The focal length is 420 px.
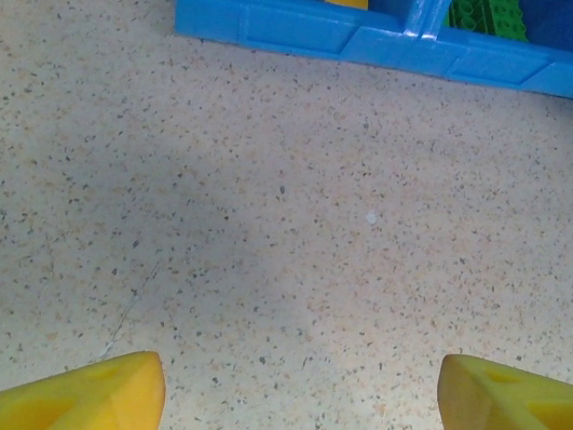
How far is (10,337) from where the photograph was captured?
0.682ft

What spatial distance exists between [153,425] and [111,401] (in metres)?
0.023

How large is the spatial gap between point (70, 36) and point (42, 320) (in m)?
0.176

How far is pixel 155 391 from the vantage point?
0.090 m

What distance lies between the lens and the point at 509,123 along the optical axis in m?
0.348

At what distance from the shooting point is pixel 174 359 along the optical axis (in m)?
0.224

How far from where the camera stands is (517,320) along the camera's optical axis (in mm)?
287

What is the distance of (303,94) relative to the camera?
0.990ft

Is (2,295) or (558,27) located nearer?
(2,295)

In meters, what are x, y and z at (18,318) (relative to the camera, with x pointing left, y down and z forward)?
(0.135, 0.052, 0.212)

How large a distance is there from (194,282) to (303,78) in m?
0.166

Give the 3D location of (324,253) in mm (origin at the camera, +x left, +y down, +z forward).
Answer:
(-24, 24, 266)

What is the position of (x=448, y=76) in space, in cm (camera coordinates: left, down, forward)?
(-12.1, -10.3, 31.1)

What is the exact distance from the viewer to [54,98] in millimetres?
253

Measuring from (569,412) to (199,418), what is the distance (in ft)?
0.627

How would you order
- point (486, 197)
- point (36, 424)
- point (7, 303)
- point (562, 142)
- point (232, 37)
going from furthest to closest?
point (562, 142) > point (486, 197) > point (232, 37) > point (7, 303) > point (36, 424)

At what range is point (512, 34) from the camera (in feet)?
1.145

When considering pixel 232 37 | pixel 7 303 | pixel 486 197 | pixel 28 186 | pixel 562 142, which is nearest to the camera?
pixel 7 303

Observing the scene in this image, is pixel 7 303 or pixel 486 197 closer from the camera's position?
pixel 7 303

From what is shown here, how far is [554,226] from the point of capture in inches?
12.76

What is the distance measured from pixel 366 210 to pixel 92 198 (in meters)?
0.171

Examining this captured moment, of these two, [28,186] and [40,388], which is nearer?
[40,388]

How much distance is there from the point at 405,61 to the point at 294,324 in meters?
0.196
